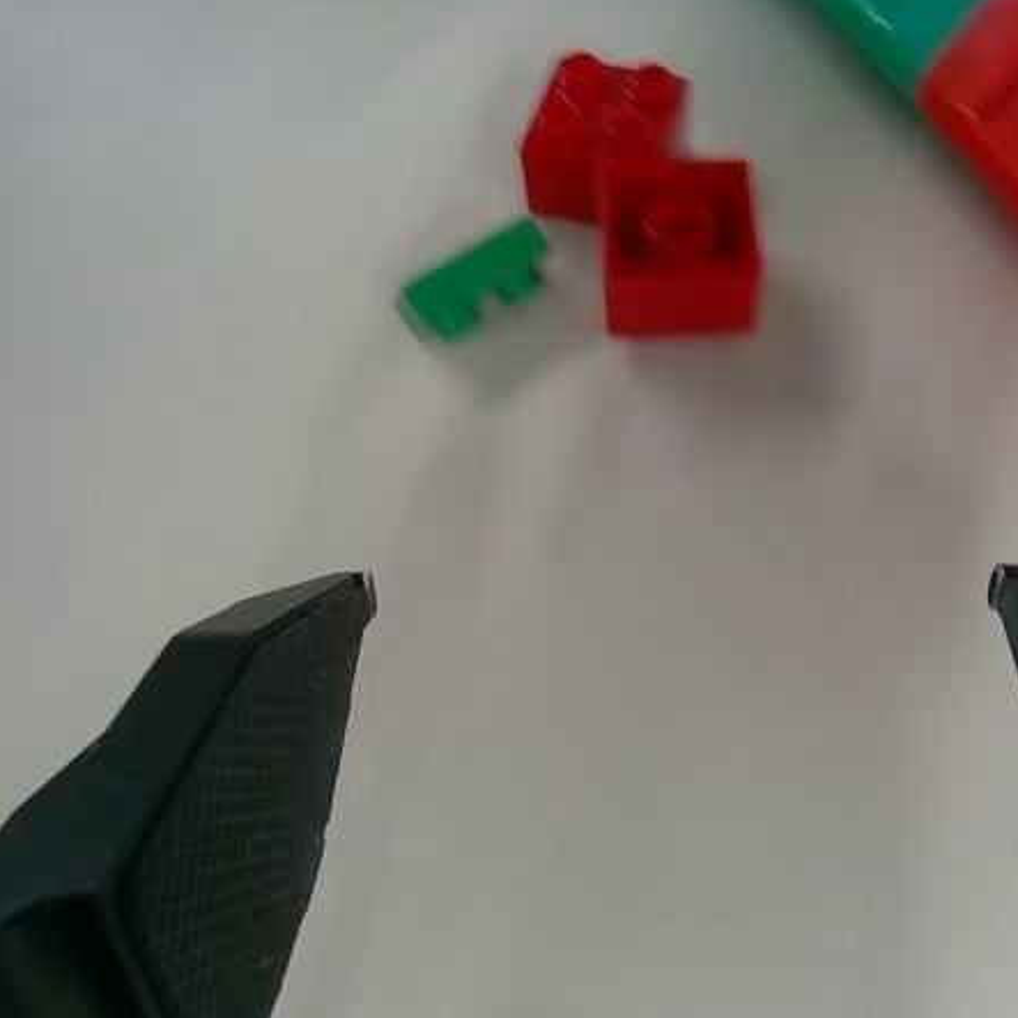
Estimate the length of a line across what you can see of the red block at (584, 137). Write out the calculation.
Physical size: about 3.0 cm
Endpoints: (529, 128), (668, 151)
Apparent size = sqrt((668 - 529)^2 + (151 - 128)^2) = 141 px
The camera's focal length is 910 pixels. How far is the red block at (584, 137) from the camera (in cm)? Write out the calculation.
Distance = focal length * physical size / apparent size = 910 * 3.0 / 141 = 19.4 cm
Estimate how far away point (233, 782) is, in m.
0.07
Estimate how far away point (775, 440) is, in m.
0.19
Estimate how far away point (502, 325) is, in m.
0.21
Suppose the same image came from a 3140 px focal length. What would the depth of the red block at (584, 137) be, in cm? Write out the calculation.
Distance = focal length * physical size / apparent size = 3140 * 3.0 / 141 = 66.8 cm
